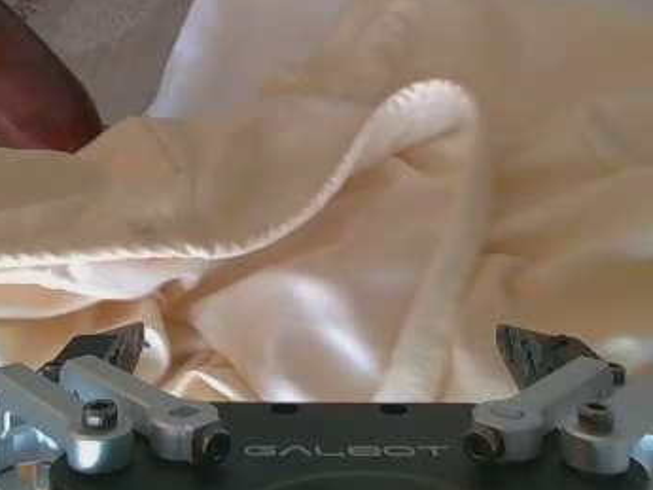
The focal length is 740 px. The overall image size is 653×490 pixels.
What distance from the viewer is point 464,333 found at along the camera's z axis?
10.53 inches

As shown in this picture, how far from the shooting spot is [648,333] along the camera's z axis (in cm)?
25.0

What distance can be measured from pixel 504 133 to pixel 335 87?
0.100m

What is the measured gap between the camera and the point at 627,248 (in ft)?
0.867

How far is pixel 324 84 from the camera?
403 mm

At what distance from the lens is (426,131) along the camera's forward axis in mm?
318

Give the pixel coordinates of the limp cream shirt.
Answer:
(313, 239)

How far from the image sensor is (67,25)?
2.158 metres

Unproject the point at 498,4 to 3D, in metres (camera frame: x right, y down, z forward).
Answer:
(0.093, -0.130, 0.395)

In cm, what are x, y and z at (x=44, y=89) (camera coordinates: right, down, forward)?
(-23.6, -13.0, 59.9)

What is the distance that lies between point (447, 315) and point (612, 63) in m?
0.160

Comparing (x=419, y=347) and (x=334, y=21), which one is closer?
(x=419, y=347)

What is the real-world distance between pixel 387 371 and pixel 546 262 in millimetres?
72

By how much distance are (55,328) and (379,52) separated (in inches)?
8.93

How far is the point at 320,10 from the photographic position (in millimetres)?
484

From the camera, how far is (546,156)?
32.3cm

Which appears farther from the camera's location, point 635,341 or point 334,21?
point 334,21
